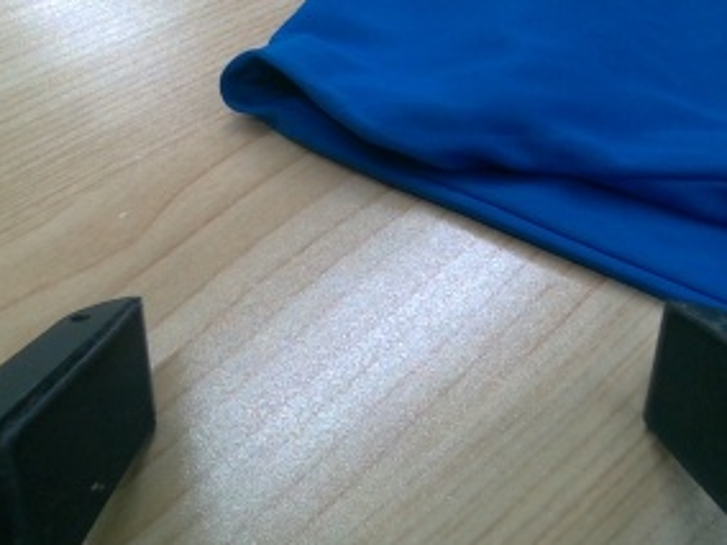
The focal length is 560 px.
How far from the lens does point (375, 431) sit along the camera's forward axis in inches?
3.82

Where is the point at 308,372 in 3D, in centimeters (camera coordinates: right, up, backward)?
(-1.0, -1.8, -10.2)

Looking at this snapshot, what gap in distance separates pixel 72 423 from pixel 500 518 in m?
0.067

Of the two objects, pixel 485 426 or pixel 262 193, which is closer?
pixel 485 426

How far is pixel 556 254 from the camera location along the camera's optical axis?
4.54 inches

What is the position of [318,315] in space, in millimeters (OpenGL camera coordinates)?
(-9, -8, -107)

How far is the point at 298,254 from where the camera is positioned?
114 mm

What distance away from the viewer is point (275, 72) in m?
0.128

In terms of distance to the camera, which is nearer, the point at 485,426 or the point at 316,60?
the point at 485,426

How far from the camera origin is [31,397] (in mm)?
60

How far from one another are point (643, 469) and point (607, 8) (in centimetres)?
11.1

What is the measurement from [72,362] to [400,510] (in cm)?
5.6

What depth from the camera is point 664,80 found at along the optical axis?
0.441 ft

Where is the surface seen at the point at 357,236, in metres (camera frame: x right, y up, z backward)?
(-0.001, 0.007, -0.116)

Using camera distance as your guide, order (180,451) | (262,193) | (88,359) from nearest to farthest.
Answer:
(88,359), (180,451), (262,193)

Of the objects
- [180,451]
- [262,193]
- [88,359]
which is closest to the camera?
[88,359]

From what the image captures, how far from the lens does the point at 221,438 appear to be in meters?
0.095

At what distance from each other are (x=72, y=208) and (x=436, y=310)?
3.17 inches

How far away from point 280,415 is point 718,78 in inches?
5.14

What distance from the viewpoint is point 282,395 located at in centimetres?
10.0

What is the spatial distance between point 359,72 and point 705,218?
0.265 feet

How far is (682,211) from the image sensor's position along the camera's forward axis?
0.388ft
